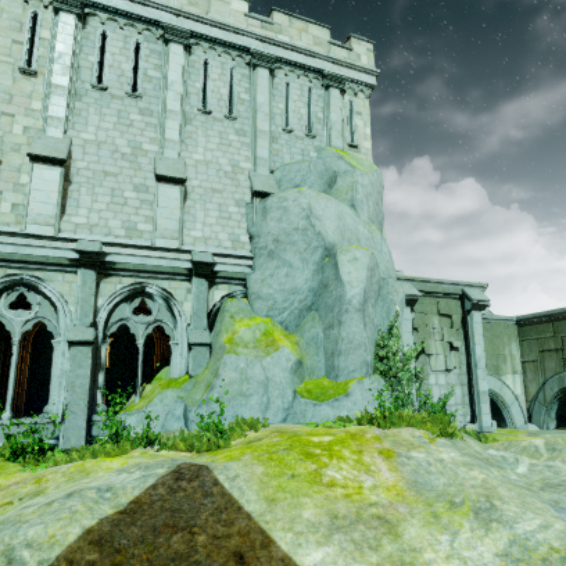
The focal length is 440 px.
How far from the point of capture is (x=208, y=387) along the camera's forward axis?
41.4ft

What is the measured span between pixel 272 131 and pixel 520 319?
13357 mm

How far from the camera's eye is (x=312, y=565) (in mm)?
5560

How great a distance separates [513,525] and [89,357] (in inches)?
435

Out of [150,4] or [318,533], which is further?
[150,4]

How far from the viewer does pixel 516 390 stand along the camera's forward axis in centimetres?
1833

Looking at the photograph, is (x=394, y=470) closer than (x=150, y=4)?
Yes

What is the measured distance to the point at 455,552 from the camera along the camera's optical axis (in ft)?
18.9

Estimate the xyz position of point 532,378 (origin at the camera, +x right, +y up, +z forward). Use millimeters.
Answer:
(10808, -4116, 18129)

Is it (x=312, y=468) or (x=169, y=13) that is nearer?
(x=312, y=468)

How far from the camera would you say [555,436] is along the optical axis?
1514 centimetres

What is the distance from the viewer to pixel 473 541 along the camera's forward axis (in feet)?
19.5

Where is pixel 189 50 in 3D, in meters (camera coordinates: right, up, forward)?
(-3.34, 8.52, 16.96)

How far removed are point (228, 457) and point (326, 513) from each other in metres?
2.65

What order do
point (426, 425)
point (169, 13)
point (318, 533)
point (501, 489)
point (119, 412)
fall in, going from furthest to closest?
point (169, 13)
point (119, 412)
point (426, 425)
point (501, 489)
point (318, 533)

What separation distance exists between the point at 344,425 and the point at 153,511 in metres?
5.52

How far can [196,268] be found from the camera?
14.3 meters

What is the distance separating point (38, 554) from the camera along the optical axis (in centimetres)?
552

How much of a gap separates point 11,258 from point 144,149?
17.5 feet

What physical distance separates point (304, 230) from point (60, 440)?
908 cm

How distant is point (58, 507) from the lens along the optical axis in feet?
21.2

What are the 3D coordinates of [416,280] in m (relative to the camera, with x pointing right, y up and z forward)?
(5.35, 0.07, 17.11)

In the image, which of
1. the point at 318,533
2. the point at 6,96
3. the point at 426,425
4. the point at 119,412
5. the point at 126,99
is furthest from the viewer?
the point at 126,99
